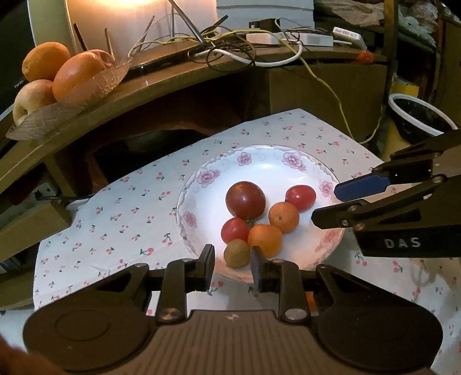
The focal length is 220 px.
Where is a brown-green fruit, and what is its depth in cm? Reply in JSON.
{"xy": [236, 253], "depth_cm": 18.7}
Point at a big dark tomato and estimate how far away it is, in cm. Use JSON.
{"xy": [245, 200], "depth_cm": 21.5}
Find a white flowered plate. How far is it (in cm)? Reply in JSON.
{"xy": [259, 161], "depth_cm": 28.1}
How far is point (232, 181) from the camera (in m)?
0.276
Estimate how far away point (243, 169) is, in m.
0.282
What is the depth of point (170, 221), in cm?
26.1
